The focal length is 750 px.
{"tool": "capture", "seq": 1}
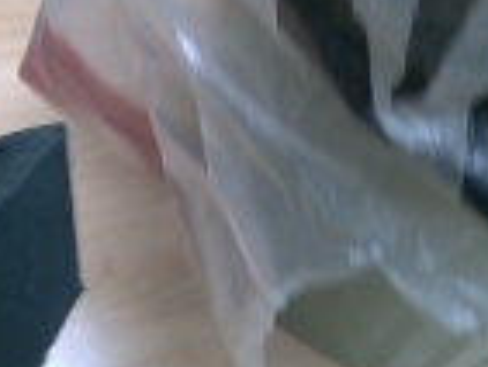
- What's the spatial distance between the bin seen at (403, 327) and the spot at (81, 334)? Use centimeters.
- 10.9 cm
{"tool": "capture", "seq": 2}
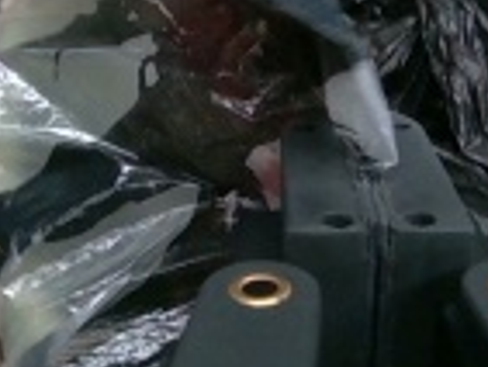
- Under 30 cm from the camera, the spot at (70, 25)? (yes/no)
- yes
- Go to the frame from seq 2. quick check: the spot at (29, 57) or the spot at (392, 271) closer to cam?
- the spot at (392, 271)
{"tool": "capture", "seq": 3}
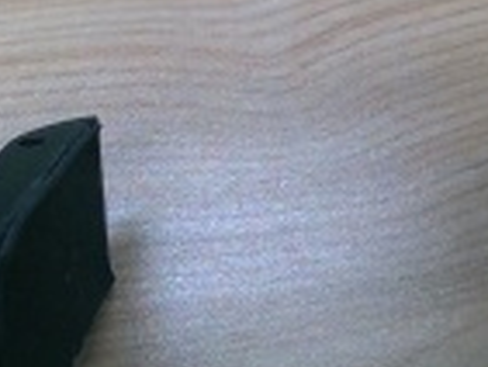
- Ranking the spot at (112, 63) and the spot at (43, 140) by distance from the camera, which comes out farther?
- the spot at (112, 63)
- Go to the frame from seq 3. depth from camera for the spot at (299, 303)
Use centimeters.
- 10.6 cm
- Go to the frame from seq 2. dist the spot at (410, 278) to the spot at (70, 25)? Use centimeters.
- 7.7 cm
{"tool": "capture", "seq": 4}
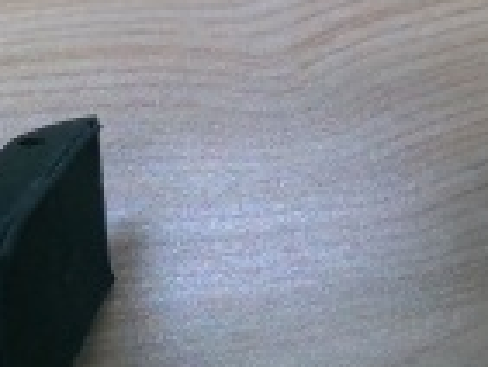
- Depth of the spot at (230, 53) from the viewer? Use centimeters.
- 12.4 cm
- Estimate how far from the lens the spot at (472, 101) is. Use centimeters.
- 11.9 cm
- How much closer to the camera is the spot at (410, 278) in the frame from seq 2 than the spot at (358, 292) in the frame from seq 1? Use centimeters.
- 15.6 cm
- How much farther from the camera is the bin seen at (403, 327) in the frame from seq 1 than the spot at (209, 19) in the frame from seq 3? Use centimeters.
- 11.6 cm
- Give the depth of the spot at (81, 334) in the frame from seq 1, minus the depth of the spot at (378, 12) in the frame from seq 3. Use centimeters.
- 13.8 cm
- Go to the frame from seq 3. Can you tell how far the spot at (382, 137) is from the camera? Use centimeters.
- 11.7 cm
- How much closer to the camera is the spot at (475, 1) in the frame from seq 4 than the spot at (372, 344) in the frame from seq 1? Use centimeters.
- 13.1 cm
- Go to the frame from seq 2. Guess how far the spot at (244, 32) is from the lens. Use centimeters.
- 11.7 cm
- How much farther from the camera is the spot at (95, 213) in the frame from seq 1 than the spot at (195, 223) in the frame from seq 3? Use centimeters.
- 18.0 cm
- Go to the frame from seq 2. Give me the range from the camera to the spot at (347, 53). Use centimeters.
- 9.9 cm
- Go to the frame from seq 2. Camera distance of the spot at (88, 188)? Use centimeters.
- 11.6 cm
